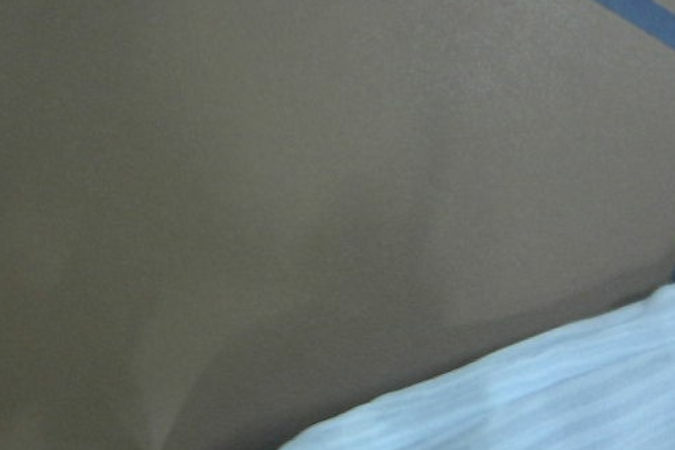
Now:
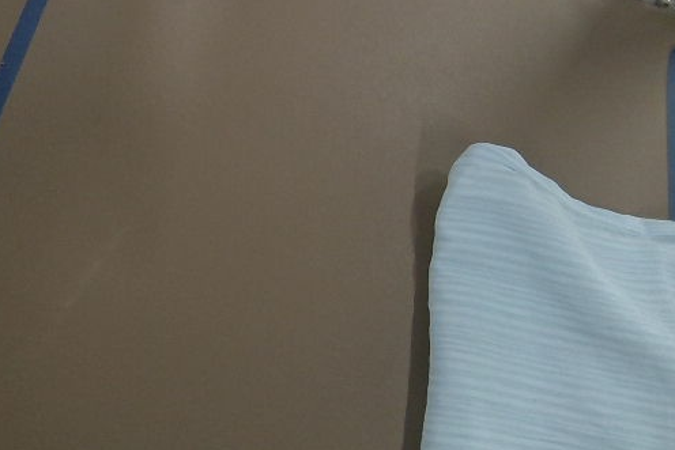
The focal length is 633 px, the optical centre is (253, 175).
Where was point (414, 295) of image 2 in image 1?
out of view
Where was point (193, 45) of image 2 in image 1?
out of view
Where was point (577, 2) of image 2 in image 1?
out of view
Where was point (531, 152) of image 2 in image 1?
out of view
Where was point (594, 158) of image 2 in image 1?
out of view
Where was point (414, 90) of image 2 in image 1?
out of view
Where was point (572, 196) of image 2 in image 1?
out of view
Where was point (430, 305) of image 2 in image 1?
out of view
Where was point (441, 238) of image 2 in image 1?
out of view
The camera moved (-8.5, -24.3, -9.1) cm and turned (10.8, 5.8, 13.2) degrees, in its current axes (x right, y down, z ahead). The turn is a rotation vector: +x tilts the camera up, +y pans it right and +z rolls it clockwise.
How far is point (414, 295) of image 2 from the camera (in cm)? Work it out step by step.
Same point in image 1: out of view, so can't triangulate
Estimated depth ≈ 33.2 cm
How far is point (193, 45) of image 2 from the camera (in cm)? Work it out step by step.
Same point in image 1: out of view, so can't triangulate
Estimated depth ≈ 35.2 cm
